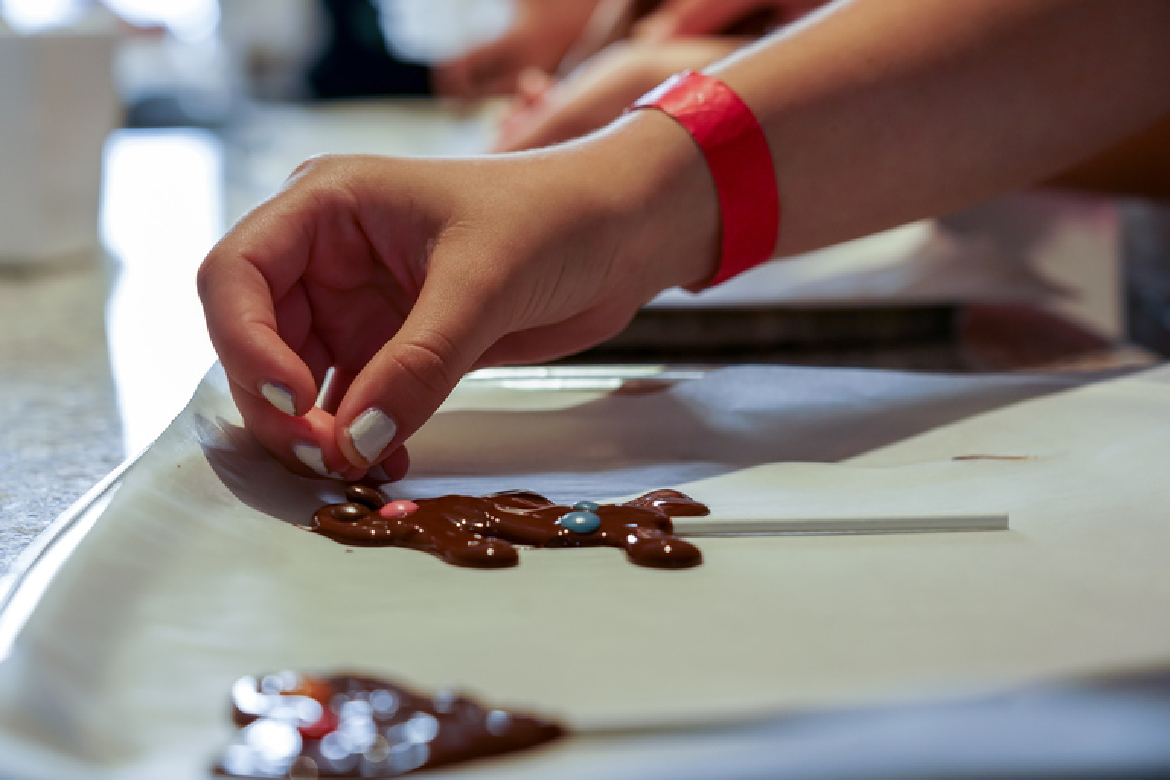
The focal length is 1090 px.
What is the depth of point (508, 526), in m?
0.373
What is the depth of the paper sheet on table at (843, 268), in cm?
79.7
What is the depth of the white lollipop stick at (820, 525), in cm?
37.9
